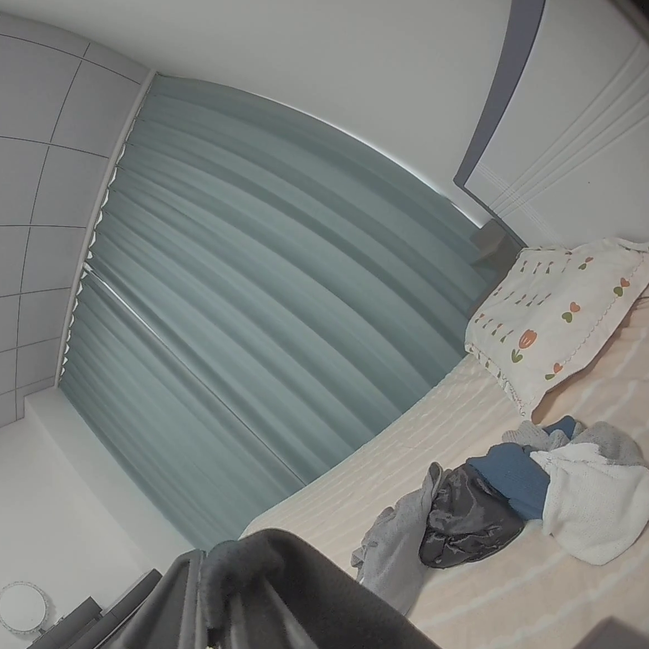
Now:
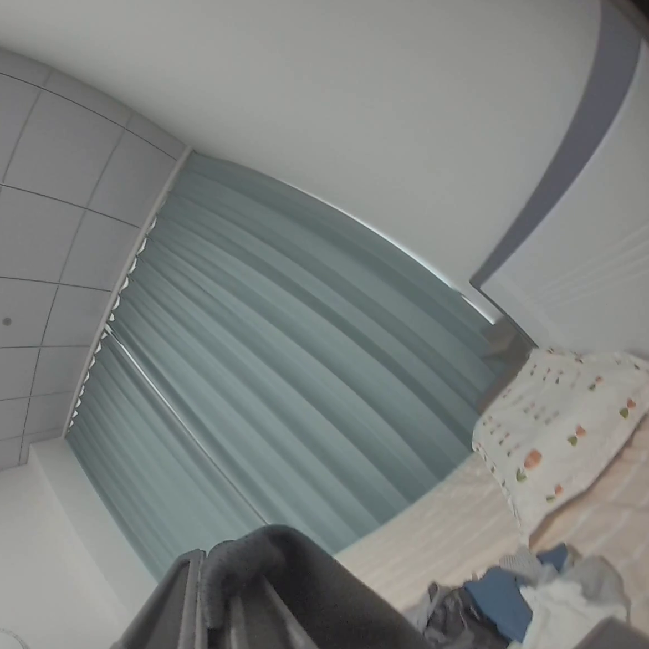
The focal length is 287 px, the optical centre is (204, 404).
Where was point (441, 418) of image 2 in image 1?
[433, 326]
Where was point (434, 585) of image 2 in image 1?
[435, 466]
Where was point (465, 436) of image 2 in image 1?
[458, 343]
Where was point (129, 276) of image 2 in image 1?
[103, 209]
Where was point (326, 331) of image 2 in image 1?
[311, 242]
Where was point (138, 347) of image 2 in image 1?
[121, 282]
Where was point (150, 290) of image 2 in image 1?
[126, 220]
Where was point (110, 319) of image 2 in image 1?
[88, 257]
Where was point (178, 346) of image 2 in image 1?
[160, 273]
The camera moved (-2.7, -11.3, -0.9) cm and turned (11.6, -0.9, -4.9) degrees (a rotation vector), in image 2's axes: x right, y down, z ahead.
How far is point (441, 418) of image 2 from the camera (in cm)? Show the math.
Match in image 1: (433, 326)
Lens distortion: too large to triangulate
Depth by eye ≈ 114.6 cm
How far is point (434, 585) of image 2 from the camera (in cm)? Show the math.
Match in image 1: (435, 466)
Lens distortion: too large to triangulate
Depth by eye ≈ 39.5 cm
